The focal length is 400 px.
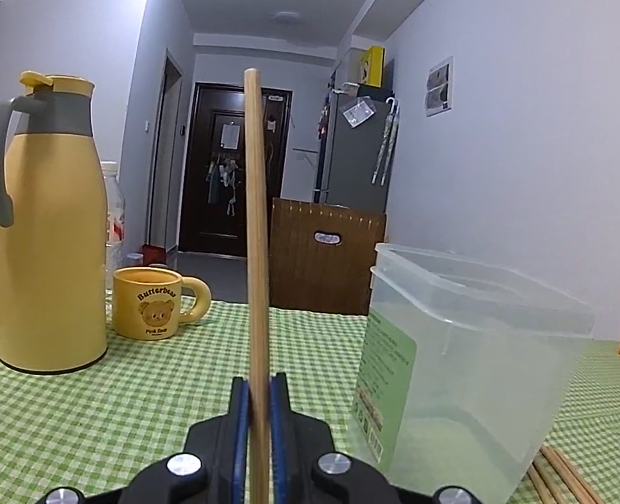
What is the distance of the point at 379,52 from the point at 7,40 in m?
3.122

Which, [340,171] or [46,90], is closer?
[46,90]

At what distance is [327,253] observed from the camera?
134.8 cm

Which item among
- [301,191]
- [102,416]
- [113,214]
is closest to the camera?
[102,416]

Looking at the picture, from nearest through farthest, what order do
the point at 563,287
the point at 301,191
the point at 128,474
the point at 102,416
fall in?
the point at 128,474, the point at 102,416, the point at 563,287, the point at 301,191

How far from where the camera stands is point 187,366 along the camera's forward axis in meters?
0.425

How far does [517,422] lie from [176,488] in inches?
9.77

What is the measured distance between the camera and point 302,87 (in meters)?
4.633

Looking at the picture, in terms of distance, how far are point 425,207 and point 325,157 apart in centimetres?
103.7

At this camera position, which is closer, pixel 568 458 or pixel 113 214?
pixel 568 458

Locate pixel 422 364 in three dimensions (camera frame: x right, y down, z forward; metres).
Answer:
(0.067, 0.064, 0.218)

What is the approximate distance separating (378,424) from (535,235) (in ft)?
4.643

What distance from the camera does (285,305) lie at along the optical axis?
1339 mm

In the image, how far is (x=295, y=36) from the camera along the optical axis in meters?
4.091

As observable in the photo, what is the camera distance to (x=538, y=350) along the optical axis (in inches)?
8.41

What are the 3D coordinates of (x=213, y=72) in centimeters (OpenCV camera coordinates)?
(-112.8, -226.0, 445.3)

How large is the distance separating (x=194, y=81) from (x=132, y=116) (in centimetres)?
223.9

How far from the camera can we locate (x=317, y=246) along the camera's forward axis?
1346 millimetres

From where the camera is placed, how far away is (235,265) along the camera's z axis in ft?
14.389

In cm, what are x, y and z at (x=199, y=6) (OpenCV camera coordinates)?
(-100.7, -252.1, 332.7)

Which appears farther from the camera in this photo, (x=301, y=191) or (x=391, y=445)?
(x=301, y=191)

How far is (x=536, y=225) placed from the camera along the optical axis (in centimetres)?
137.4

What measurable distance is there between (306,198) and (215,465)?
4838mm
